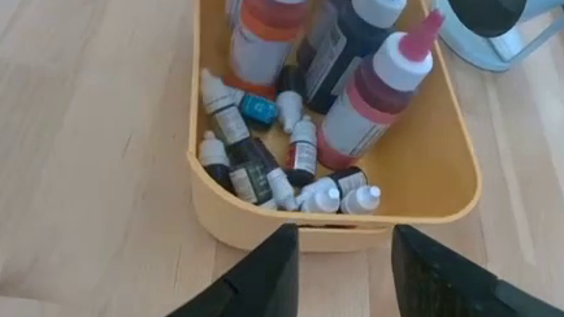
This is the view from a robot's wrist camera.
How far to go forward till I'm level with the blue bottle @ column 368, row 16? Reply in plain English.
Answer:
The fingertips would draw level with the blue bottle @ column 368, row 16 after a forward move of 15.6 centimeters.
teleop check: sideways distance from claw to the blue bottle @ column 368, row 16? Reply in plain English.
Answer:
Relative to the jaws, the side-to-side position of the blue bottle @ column 368, row 16 is 2.4 centimeters right.
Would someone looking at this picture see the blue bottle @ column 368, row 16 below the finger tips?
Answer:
No.
